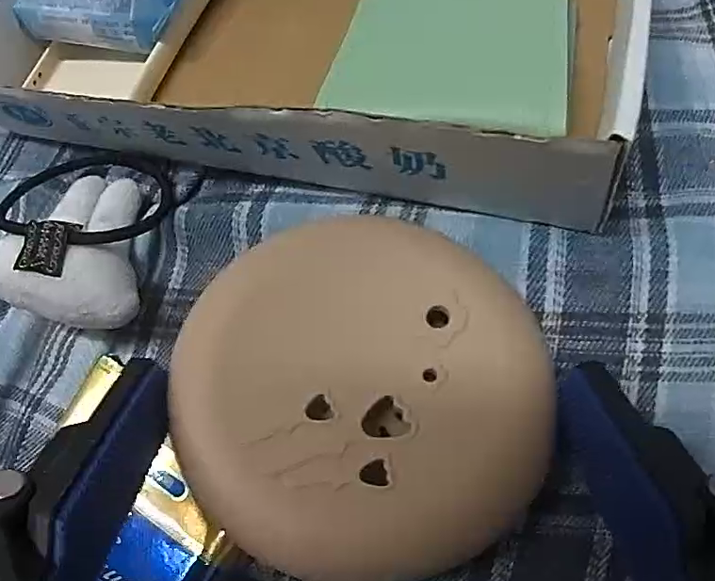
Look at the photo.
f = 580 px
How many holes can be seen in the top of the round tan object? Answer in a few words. Five holes
Estimate the distance between the camera and the blue tissue pack at (104, 2). Report lengths in metres. 0.178
What is the depth value of the tan round squishy toy at (363, 393)? Report lengths in metres. 0.110
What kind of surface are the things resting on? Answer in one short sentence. They are resting on a plaid cloth in blue, white and dark tones.
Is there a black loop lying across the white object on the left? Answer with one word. Yes
